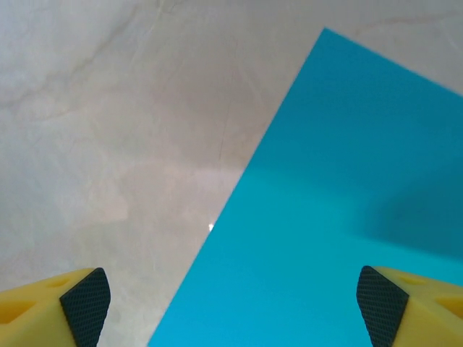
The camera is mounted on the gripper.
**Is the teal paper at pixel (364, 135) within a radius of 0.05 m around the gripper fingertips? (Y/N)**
N

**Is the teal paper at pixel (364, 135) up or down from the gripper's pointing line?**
up

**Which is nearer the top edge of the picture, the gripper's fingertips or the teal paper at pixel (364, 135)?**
the teal paper at pixel (364, 135)

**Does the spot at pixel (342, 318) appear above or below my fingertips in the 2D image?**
below

